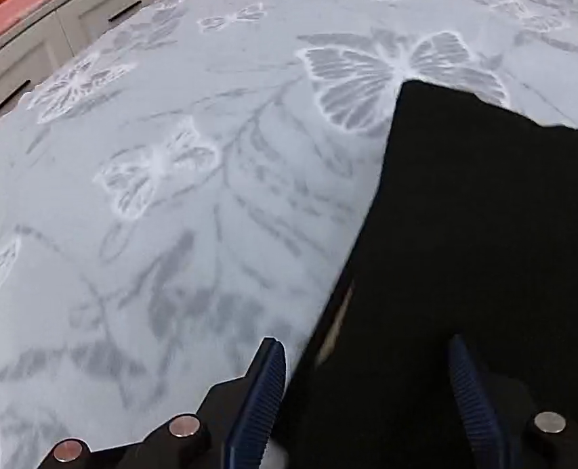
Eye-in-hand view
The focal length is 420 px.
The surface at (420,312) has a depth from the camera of 12.4 cm.
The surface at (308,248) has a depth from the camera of 16.4 cm.
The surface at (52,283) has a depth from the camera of 17.8 cm.
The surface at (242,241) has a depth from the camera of 17.2 cm.
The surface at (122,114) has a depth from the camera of 26.1 cm.
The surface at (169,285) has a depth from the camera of 16.5 cm.
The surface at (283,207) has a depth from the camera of 18.1 cm.
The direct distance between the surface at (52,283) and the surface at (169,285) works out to 6.8 cm.
